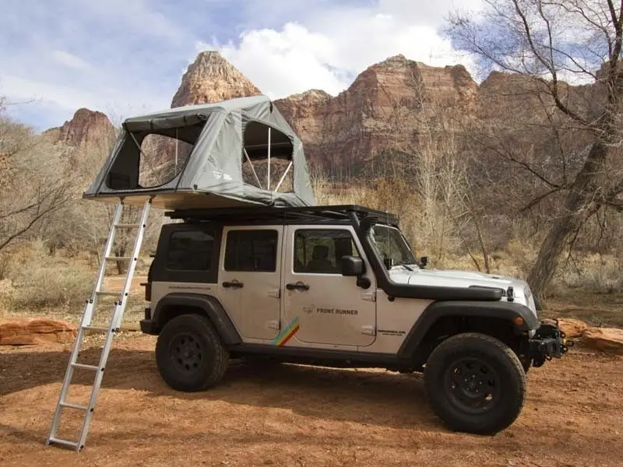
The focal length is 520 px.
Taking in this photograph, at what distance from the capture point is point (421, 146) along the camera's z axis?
928 inches

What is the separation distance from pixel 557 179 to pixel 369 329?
8.37 metres

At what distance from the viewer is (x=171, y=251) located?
21.1 ft

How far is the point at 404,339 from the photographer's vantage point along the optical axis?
5062 mm

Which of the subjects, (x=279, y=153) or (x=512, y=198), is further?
(x=512, y=198)

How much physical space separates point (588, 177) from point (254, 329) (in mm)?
8103

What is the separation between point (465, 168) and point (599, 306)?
5.99 m

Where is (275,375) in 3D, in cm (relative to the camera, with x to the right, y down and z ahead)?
(-47, 185, 680)

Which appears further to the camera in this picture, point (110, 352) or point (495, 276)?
point (110, 352)

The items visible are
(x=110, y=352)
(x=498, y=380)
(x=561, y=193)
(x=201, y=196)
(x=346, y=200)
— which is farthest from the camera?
(x=346, y=200)

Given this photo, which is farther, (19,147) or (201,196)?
(19,147)

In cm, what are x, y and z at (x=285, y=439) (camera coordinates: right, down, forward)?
(-22, 177, 449)

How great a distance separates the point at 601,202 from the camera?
10.3 metres

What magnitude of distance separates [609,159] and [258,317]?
27.2 ft

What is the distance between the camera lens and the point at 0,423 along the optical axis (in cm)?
506

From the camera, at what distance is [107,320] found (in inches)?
463

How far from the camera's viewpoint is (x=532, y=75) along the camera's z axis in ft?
35.7

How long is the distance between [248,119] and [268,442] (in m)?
3.82

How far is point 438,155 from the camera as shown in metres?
23.5

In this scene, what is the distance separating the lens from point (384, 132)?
259 ft

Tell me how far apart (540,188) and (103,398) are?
33.3ft

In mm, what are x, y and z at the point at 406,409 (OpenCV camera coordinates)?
(970, 1808, 5344)

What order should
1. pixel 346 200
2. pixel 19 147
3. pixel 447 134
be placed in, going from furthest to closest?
1. pixel 346 200
2. pixel 447 134
3. pixel 19 147
